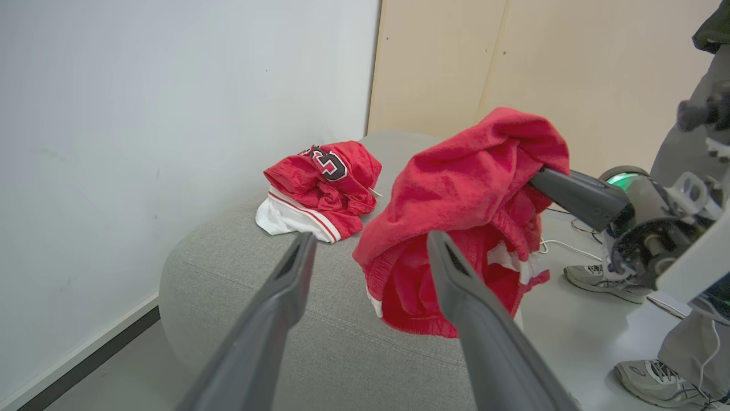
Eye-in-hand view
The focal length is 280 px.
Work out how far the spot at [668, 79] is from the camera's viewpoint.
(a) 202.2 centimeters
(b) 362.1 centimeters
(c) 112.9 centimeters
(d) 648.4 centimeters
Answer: c
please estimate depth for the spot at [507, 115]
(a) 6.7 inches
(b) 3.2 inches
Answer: a
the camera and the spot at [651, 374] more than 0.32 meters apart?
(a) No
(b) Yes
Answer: b
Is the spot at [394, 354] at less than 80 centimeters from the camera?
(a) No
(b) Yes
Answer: b
